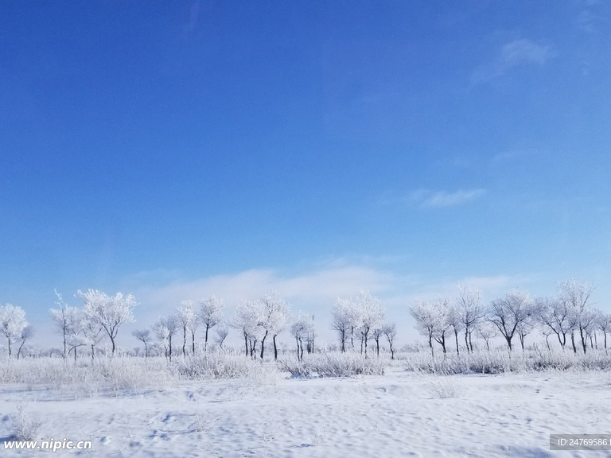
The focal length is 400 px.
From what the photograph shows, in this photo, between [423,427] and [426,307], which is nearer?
[423,427]

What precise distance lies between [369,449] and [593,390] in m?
8.64

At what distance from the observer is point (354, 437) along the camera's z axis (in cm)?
618

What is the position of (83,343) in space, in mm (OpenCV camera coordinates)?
(-33275, 17485, 63487)

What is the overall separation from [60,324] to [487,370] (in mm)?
53981

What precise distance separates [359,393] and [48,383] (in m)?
9.31

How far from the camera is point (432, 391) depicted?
9.93 meters

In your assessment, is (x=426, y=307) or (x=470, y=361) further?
(x=426, y=307)

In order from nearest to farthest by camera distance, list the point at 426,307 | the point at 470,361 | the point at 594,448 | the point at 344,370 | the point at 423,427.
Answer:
the point at 594,448
the point at 423,427
the point at 344,370
the point at 470,361
the point at 426,307

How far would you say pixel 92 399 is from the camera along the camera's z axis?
33.0ft

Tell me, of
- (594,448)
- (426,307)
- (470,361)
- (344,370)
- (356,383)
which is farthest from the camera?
(426,307)

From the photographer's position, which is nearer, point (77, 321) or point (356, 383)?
point (356, 383)

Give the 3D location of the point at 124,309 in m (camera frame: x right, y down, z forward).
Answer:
(-16.82, 7.63, 39.09)

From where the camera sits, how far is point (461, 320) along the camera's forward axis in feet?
144

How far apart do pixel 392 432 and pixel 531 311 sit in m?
47.6

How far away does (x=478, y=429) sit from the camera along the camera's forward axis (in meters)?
6.31

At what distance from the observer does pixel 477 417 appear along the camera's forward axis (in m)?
7.11

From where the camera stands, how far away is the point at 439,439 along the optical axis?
19.3 feet

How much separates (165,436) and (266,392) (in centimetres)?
375

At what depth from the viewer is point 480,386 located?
11477 millimetres

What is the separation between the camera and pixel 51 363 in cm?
1581

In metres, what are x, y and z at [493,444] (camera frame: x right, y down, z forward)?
(2.64, 3.02, 5.48)

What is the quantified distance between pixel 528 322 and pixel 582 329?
5.63 metres
